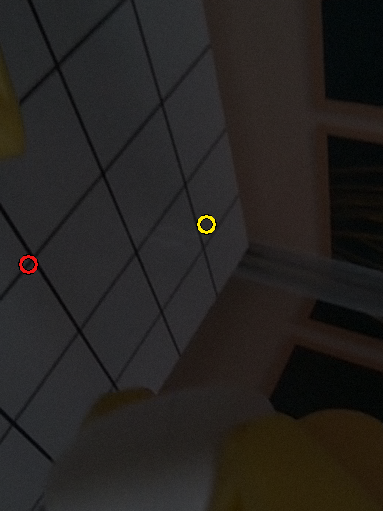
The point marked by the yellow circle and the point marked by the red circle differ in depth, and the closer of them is the point marked by the red circle.
